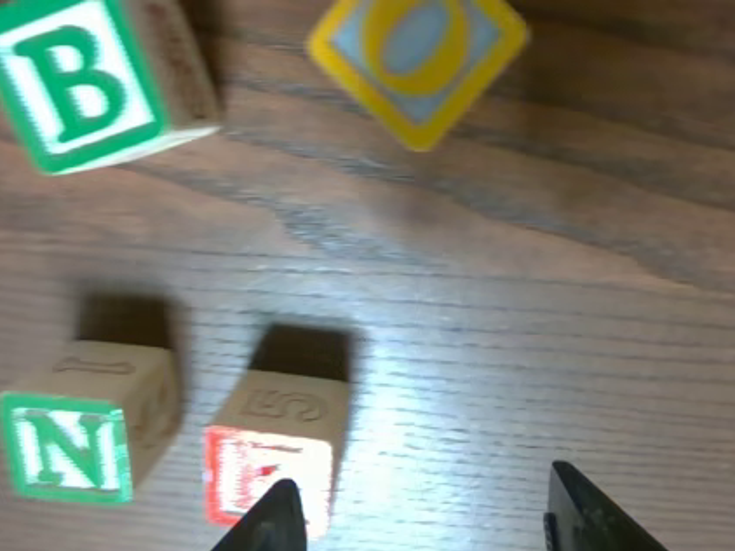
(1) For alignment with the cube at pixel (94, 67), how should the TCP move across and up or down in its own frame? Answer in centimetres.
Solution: Left: 5.9 cm and up: 6.9 cm.
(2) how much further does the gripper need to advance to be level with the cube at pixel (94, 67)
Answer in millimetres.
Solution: 42 mm.
